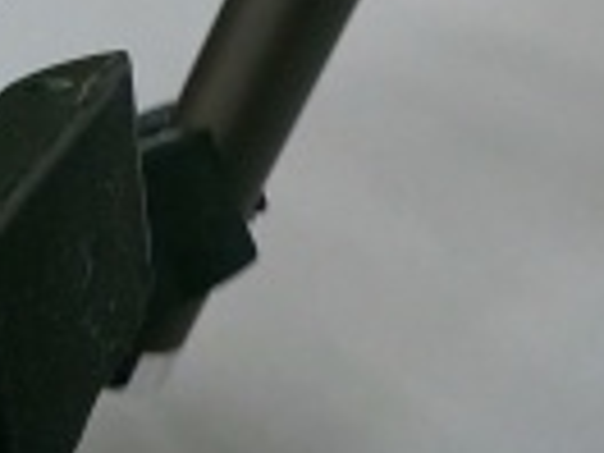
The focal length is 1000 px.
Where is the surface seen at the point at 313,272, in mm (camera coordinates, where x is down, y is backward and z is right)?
(13, -286, 4)

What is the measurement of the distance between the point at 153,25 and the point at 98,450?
0.157 m

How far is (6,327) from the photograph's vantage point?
2.91 inches

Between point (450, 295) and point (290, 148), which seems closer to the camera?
point (450, 295)

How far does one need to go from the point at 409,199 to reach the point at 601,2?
7.7 cm

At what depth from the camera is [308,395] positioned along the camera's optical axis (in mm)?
269

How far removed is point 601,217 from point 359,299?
2.74 inches

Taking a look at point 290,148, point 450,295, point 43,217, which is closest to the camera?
point 43,217

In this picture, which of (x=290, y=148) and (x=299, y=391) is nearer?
(x=299, y=391)

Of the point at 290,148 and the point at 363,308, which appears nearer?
the point at 363,308

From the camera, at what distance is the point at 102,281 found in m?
0.091

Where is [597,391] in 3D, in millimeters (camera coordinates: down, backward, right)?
(37, -225, 68)

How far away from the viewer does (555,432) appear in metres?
0.227

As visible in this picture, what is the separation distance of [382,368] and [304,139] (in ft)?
0.269

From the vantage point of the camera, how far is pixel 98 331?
9.1 centimetres

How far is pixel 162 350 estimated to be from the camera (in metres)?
0.172

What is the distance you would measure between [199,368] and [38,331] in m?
0.218

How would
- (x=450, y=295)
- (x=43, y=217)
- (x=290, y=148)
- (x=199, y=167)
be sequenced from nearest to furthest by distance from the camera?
(x=43, y=217) < (x=199, y=167) < (x=450, y=295) < (x=290, y=148)

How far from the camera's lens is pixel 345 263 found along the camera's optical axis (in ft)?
0.918

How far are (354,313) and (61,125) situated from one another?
0.628 feet

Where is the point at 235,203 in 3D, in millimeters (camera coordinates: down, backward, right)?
(-4, -155, -10)

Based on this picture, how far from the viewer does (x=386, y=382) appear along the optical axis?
0.258m

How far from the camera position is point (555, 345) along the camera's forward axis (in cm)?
23.5
